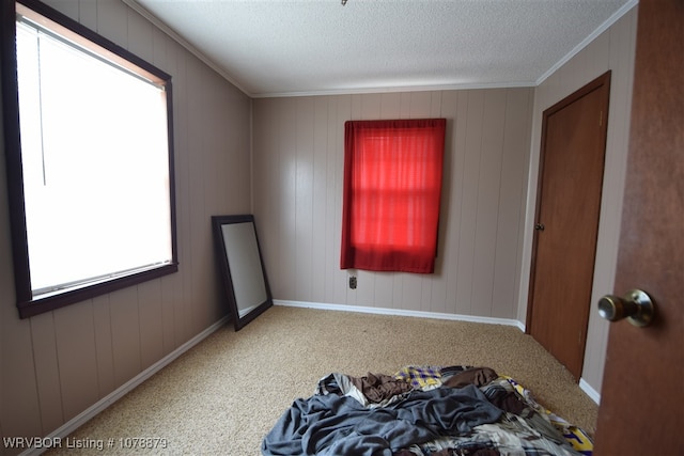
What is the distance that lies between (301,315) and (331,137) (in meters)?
2.01

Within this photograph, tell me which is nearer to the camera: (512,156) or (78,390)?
(78,390)

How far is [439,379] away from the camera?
1.79 metres

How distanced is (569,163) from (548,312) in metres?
1.24

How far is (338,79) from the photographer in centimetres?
258

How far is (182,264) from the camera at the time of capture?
209 centimetres

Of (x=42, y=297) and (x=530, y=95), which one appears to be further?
(x=530, y=95)

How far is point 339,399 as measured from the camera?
151 cm

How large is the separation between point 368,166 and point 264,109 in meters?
1.38

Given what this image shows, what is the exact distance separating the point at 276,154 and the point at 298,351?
2.11 metres

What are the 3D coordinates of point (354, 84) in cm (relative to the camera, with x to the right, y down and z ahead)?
(13, -150, 269)

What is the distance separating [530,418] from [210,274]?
2.55 metres

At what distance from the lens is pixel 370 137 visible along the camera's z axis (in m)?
2.76

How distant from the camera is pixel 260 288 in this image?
2.95 meters

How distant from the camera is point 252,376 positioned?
1.83 metres

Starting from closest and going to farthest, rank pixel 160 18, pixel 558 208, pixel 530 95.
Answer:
pixel 160 18, pixel 558 208, pixel 530 95

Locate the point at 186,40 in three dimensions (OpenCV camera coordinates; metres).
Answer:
(-1.21, -1.46, 2.00)

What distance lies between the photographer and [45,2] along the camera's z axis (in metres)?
1.22

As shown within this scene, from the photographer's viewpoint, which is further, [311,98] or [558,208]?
[311,98]

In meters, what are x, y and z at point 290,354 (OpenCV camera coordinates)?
(-0.42, 1.03, 2.11)

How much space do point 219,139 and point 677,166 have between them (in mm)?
2776

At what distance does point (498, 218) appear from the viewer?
264cm

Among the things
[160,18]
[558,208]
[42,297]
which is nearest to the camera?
[42,297]
